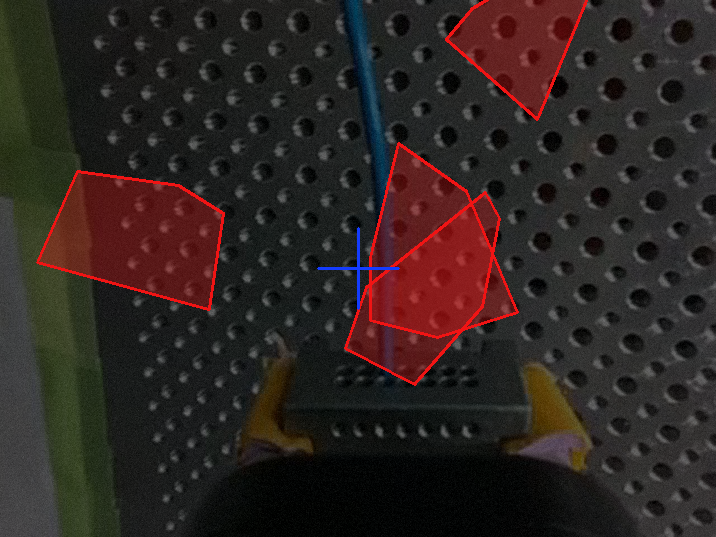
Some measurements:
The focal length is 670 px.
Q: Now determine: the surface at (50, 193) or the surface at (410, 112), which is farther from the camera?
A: The surface at (50, 193)
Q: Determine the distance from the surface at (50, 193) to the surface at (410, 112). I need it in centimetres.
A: Around 18.2cm
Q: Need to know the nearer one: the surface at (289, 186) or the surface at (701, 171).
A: The surface at (701, 171)
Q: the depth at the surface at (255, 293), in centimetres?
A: Around 32.0cm
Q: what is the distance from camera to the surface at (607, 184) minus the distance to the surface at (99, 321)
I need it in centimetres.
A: Around -9.8cm
